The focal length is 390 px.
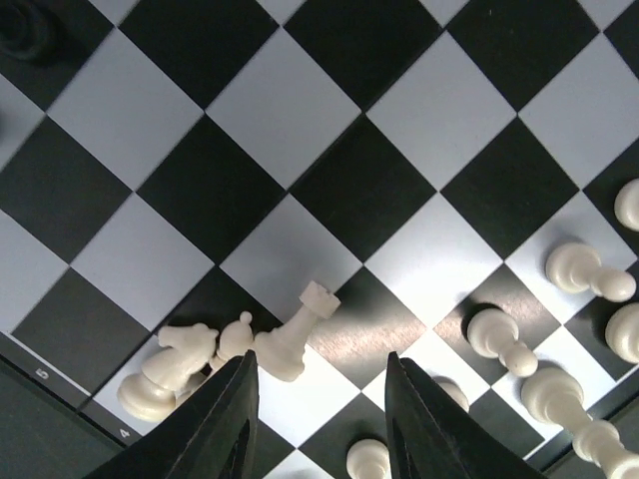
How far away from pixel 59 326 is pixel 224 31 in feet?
0.34

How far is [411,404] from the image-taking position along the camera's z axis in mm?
69

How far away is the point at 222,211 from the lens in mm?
117

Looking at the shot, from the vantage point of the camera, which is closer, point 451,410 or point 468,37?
point 451,410

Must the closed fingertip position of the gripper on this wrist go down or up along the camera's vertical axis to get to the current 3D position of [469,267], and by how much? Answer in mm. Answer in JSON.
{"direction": "up", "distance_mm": 25}

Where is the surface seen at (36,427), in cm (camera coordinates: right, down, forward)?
(-10.9, 7.1, 14.8)

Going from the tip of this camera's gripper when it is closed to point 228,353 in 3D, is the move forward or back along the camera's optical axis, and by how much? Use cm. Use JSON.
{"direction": "forward", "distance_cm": 2.2}

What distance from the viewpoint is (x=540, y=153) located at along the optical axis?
0.381ft

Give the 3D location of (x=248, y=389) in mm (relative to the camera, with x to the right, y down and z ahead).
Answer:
(-16, 32, 84)

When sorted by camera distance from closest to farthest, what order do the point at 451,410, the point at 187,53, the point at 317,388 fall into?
the point at 451,410 < the point at 187,53 < the point at 317,388

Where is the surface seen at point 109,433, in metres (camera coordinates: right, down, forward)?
(-0.073, 0.066, 0.133)

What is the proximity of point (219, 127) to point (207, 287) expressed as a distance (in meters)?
0.05

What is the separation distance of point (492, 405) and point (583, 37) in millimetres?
118

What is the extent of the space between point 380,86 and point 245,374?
0.276 feet

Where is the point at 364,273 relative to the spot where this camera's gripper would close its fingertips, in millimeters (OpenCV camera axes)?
(13, -23, 27)

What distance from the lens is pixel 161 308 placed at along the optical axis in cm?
12.3

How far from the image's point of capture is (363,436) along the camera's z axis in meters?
0.14

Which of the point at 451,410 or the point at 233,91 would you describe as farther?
the point at 233,91

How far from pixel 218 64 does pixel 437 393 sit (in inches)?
3.88

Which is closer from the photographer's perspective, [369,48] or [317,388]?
[369,48]

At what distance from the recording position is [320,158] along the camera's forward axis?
114mm

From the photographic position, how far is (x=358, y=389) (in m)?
0.13

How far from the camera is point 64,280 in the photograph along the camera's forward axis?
0.393 ft

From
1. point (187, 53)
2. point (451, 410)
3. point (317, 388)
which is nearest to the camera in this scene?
point (451, 410)

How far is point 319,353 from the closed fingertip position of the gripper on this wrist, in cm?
3.3

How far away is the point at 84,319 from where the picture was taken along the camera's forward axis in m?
0.12
